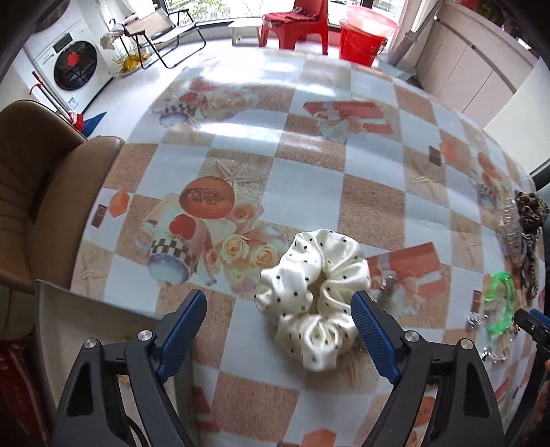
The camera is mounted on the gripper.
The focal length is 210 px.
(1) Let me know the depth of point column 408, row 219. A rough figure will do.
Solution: From the viewpoint of this photo, point column 408, row 219 is 17 cm away.
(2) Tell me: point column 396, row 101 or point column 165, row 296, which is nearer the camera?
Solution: Comparing point column 396, row 101 and point column 165, row 296, the smaller distance from the camera belongs to point column 165, row 296.
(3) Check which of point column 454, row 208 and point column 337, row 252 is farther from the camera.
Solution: As for point column 454, row 208 and point column 337, row 252, the farther away is point column 454, row 208.
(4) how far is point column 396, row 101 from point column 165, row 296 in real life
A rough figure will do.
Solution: The direct distance between point column 165, row 296 and point column 396, row 101 works out to 35 cm.
